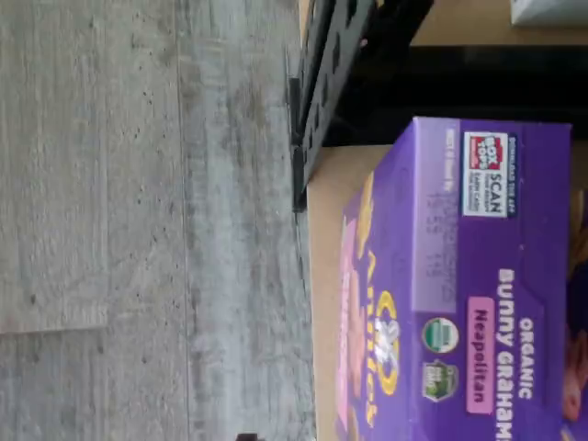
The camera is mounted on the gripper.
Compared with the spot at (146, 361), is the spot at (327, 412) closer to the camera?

Yes

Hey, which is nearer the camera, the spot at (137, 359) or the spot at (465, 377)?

spot at (465, 377)

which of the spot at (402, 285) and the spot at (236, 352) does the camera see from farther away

spot at (236, 352)

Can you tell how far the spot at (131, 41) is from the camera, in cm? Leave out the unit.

44.1

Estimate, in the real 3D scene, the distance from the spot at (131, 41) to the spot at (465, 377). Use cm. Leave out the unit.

38.9

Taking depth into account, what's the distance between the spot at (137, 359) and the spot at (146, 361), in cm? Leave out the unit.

0.7

